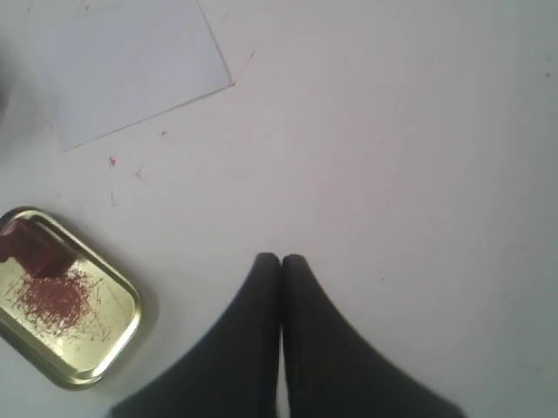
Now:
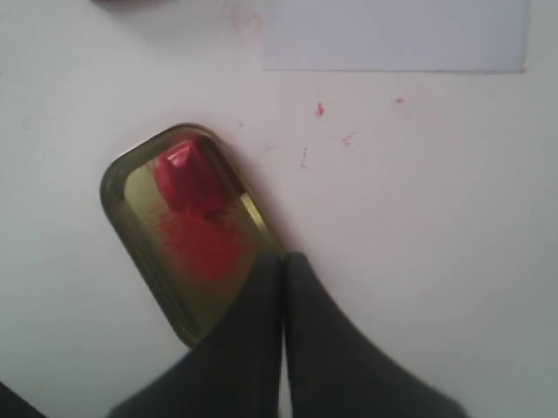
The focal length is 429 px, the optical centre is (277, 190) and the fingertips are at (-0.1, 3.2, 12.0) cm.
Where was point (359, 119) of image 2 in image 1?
[142, 156]
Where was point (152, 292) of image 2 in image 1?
[28, 359]
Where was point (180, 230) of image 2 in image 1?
[35, 296]
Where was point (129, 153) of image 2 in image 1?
out of view
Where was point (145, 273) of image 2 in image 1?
[18, 345]
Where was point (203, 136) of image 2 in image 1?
[32, 215]
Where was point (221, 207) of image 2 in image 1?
[63, 263]
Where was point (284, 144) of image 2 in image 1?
[95, 196]
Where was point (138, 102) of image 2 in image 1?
out of view
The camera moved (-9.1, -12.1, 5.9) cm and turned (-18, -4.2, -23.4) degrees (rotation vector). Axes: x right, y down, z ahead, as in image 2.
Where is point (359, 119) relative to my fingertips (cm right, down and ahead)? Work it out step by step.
In image 1: (142, 156)
Lens distortion: small
With the camera's turn undone = (142, 156) rotated by (18, 4.2, 23.4) degrees = (219, -33)
Disparity in y = -33 − 119 = -152 px
Pixels from centre = -33 − 190 = -223 px
Depth = (focal length × move down − pixels from centre × move ahead) ÷ disparity = (429 × (-12.1) − (-223) × 5.9) ÷ (-152) = (-5190.9 − (-1315.7)) ÷ (-152) = -3875.2 ÷ (-152) = 25.5 cm
Right of the camera = (x − centre x) × depth ÷ focal length = (359 − 277) × 25.5 ÷ 429 = 4.9 cm
Down from the camera = (y − centre y) × depth ÷ focal length = (119 − 190) × 25.5 ÷ 429 = -4.2 cm
From the fingertips = (right, down, depth) − fingertips = (4.9, -4.2, 25.5) − (-0.1, 3.2, 12.0) = (5.0, -7.4, 13.5) cm
Would the fingertips close on that exact spot? no
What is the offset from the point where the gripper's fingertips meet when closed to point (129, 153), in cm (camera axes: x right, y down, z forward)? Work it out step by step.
In image 1: out of view, so can't triangulate
Depth by eye ≈ 26.6 cm
Right of the camera = (x − centre x) × depth ÷ focal length = (129 − 277) × 26.6 ÷ 429 = -9.2 cm
Down from the camera = (y − centre y) × depth ÷ focal length = (153 − 190) × 26.6 ÷ 429 = -2.3 cm
From the fingertips = (right, down, depth) − fingertips = (-9.2, -2.3, 26.6) − (-0.1, 3.2, 12.0) = (-9.1, -5.5, 14.6) cm
Would the fingertips close on that exact spot? no
